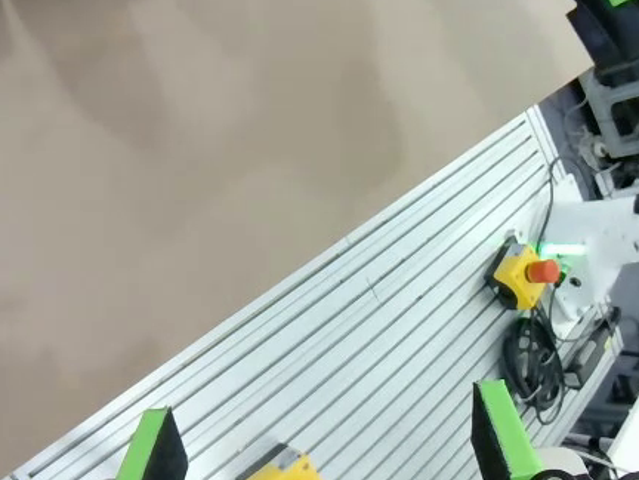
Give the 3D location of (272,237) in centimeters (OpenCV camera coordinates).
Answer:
(-4.1, -0.2, 47.6)

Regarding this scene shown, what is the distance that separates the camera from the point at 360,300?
2.266 ft

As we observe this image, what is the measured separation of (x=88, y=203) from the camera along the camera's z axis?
390 millimetres

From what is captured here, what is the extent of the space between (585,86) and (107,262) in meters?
2.56

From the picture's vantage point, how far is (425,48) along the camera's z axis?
0.61 meters

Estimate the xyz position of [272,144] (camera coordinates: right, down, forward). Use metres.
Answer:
(-0.042, -0.087, 0.485)

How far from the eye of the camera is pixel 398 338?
720 millimetres

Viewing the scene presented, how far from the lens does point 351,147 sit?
1.748ft

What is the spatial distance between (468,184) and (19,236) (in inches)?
25.81

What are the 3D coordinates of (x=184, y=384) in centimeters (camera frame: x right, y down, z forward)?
(-14.7, 15.6, 55.6)

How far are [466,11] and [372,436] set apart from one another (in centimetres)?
58.4

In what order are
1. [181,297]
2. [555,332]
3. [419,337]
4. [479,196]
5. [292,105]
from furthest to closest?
[555,332], [479,196], [419,337], [292,105], [181,297]

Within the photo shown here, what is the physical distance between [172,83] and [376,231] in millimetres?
365

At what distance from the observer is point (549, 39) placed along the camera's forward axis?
77.1 cm

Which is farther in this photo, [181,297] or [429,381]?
[429,381]

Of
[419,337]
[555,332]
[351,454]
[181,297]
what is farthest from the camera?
[555,332]

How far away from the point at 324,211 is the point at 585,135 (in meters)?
2.37

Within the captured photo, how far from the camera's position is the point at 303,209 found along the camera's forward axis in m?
0.50

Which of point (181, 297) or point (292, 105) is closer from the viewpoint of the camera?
point (181, 297)

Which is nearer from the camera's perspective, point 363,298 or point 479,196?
point 363,298

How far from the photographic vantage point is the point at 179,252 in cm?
42.8

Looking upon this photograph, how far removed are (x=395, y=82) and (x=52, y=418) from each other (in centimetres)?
47.4

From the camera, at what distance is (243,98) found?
472 mm
